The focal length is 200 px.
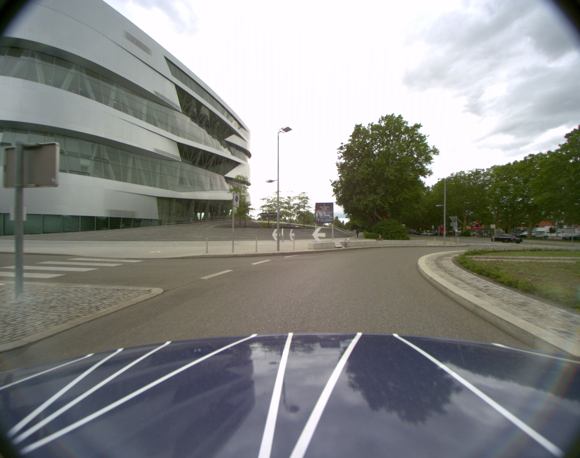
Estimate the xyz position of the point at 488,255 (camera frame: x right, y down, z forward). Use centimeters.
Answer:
(1316, 161, 1358)

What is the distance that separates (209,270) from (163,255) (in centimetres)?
581

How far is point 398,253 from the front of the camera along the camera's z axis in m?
16.8

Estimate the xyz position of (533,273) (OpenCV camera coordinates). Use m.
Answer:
(8.42, 1.46, 7.07)

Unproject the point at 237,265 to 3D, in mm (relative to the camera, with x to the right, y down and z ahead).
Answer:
(-2532, 1619, 9547)

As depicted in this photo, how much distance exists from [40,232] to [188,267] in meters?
46.7

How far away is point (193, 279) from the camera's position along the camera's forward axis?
6.97m

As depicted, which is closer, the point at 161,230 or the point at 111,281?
the point at 111,281

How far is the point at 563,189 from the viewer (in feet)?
115

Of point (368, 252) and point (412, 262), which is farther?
point (368, 252)

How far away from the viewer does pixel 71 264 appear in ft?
31.3

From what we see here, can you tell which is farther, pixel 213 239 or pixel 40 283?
pixel 213 239

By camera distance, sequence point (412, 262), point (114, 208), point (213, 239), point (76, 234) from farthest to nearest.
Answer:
1. point (114, 208)
2. point (76, 234)
3. point (213, 239)
4. point (412, 262)

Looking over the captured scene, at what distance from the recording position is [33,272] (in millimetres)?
7983

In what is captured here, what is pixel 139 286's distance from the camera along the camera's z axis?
6.19 metres

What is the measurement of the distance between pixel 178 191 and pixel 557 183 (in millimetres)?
79108

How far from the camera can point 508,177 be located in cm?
5283

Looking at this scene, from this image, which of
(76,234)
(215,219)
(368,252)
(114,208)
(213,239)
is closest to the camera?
(368,252)

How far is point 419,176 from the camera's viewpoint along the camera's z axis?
109ft

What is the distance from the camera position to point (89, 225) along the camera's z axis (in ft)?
130

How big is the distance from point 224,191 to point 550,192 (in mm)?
79092

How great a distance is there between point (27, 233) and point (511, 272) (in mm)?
59413

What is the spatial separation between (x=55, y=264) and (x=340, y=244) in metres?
18.1
